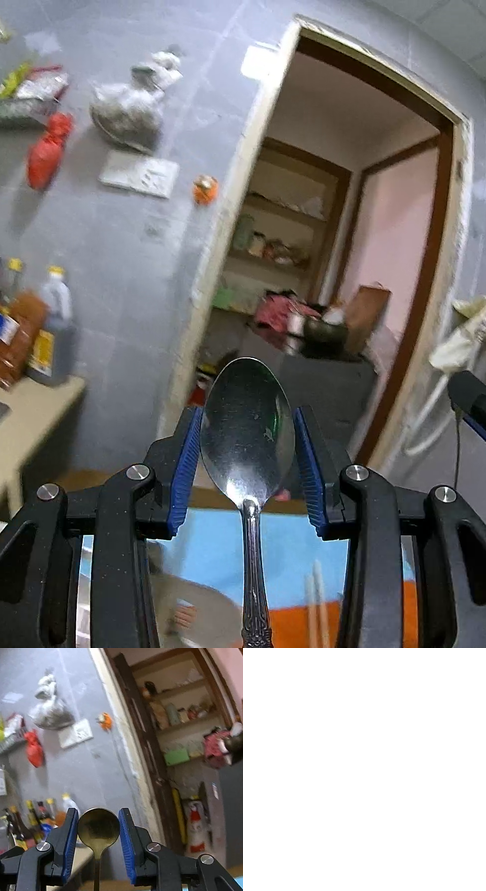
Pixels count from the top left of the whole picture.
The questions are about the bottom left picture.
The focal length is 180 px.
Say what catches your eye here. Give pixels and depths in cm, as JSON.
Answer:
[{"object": "brass spoon", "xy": [98, 829], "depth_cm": 11.6}]

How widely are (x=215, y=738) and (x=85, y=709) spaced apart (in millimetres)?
1247

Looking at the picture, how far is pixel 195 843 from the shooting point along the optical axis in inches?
60.14

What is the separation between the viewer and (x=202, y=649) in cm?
149.6

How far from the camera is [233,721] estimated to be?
1.550m

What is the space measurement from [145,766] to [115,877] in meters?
0.591

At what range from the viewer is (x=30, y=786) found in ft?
3.082

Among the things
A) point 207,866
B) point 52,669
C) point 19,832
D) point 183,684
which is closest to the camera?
point 207,866

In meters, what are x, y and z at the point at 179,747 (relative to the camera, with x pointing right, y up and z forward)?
(0.659, 0.237, 1.932)

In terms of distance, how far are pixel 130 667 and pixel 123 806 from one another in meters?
1.735

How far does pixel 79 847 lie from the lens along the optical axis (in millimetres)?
750

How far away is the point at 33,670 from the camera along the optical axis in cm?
83.5

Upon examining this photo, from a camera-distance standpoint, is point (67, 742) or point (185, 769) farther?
point (185, 769)

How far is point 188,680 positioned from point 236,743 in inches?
41.78

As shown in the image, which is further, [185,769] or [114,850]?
[185,769]

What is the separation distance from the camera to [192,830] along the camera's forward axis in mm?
1542

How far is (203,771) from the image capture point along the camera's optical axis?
4.426 feet

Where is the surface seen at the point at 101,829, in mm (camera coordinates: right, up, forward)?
(-12, -41, 116)
